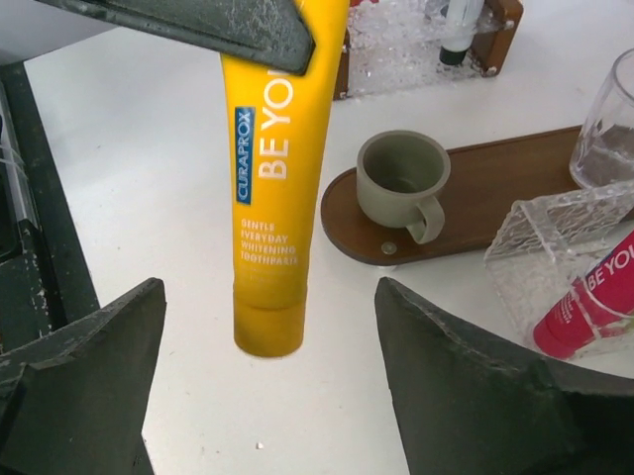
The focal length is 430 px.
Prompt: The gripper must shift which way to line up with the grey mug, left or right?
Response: right

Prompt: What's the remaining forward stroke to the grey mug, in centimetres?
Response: 18.1 cm

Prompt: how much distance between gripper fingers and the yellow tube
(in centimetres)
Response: 6.2 cm

